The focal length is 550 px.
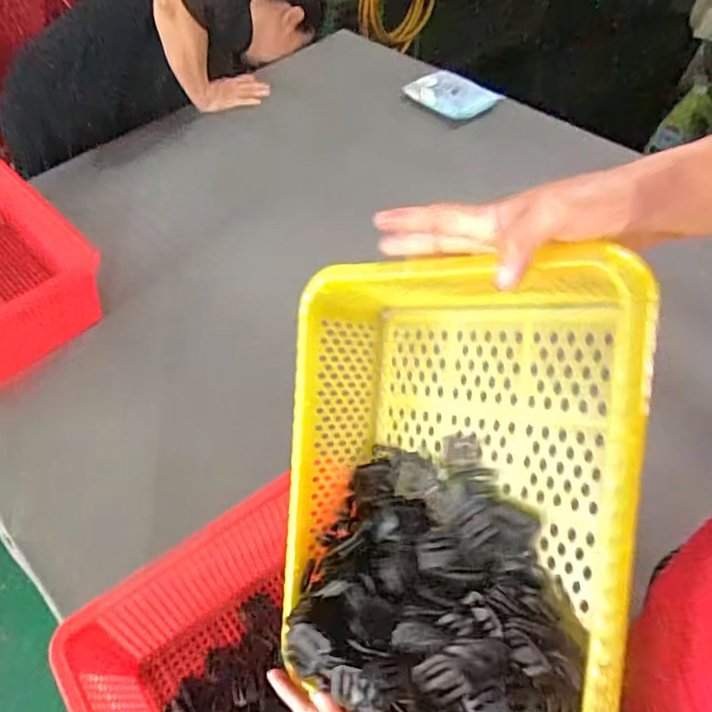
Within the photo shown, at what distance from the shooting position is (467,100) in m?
1.17

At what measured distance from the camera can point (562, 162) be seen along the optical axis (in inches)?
55.65

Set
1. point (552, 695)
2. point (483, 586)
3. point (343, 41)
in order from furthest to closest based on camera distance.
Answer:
point (343, 41)
point (483, 586)
point (552, 695)

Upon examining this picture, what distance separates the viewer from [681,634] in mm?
358

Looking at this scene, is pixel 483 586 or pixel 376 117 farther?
pixel 376 117

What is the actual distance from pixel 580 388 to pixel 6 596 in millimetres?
1287

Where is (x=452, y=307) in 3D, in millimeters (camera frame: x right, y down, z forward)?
(77, -38, 466)

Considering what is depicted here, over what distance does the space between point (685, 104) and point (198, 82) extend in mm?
1513

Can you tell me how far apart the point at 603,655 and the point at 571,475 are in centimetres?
12.7

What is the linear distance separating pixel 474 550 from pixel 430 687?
102 mm

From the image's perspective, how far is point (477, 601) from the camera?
0.41 meters

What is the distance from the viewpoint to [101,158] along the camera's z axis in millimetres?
1084

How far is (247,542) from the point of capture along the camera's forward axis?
538mm

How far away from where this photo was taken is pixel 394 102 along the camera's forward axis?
50.30 inches

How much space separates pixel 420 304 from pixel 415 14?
2241mm

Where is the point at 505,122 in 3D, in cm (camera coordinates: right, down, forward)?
(30.9, -49.1, 124.1)

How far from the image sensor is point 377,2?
2128 millimetres

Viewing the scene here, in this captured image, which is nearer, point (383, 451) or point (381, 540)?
point (381, 540)

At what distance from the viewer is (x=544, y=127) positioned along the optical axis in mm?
1290

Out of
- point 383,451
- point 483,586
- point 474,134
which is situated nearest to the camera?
point 483,586

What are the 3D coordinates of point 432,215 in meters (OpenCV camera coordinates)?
(0.047, -0.088, 0.365)

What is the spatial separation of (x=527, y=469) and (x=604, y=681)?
0.15 metres

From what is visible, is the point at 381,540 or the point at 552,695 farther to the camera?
the point at 381,540
